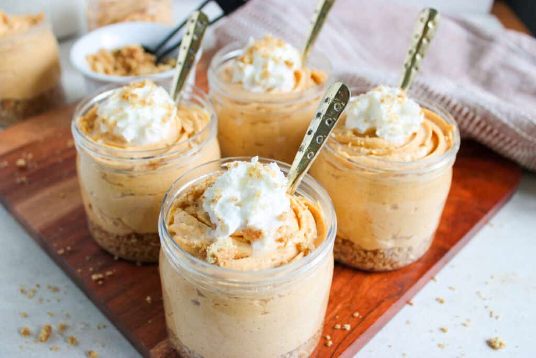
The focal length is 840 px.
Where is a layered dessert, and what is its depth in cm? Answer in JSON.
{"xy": [387, 177], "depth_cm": 40.7}
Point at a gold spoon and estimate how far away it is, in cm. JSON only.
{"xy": [317, 132], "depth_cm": 38.5}
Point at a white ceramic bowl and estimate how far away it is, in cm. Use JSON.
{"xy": [118, 41], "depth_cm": 58.7}
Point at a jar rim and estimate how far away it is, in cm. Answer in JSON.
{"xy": [245, 275], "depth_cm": 34.7}
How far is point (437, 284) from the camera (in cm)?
44.4
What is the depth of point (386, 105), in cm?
41.7
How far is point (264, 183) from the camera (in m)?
0.365
